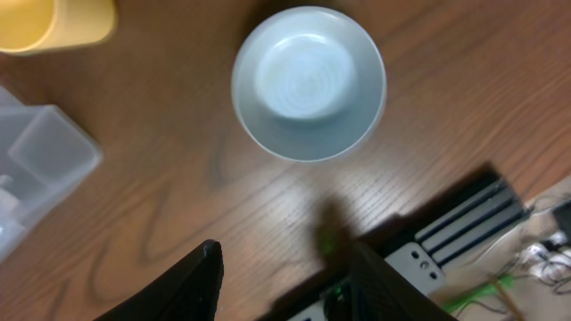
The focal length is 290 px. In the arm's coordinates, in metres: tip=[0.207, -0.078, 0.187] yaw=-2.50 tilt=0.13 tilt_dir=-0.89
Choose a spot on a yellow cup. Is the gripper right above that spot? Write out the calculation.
Yellow cup: pixel (45, 25)
Going straight down, the gripper lands at: (285, 135)
Error right in the image ≈ -0.159 m
Error up in the image ≈ 0.090 m
Image right, in the arm's axes = (cos(yaw), sin(yaw)) = (cos(-2.50), sin(-2.50)) = (-0.801, -0.598)
Image up, in the arm's axes = (-sin(yaw), cos(yaw)) = (0.598, -0.801)
Move = error right × image right + error up × image up = -0.159 × (-0.801, -0.598) + 0.090 × (0.598, -0.801) = (0.181, 0.023) m
Goal = tip + move = (0.207, -0.078) + (0.181, 0.023) = (0.388, -0.055) m
Length of the move = √(0.181² + 0.023²) = 0.182 m
Lined up (within 0.02 m)? 0.182 ≥ 0.02, so no
